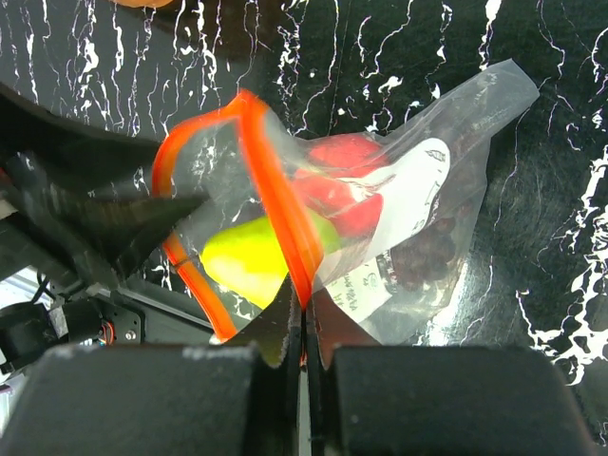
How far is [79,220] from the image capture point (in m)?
0.167

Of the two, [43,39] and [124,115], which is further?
[43,39]

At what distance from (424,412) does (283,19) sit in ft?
1.373

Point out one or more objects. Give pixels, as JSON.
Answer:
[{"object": "red apple", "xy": [343, 186]}, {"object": "orange-red zipper", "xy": [275, 190]}]

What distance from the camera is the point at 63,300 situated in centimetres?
56.3

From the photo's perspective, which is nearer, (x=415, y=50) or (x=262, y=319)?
(x=262, y=319)

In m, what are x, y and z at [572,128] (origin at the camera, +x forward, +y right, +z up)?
(0.298, 0.214, 0.084)

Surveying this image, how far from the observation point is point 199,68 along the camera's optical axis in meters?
0.427

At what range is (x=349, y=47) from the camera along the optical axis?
356mm

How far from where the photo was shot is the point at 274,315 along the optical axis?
0.098 metres

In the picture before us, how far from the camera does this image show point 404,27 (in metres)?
0.334

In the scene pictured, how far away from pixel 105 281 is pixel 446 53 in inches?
12.60

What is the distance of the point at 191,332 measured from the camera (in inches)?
19.89

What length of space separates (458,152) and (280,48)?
20.9 centimetres

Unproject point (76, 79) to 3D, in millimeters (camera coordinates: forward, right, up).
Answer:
(508, -319, 211)

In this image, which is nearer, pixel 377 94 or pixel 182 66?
pixel 377 94

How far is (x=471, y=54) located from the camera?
31.7 cm

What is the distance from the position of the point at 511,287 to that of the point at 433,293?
0.225ft
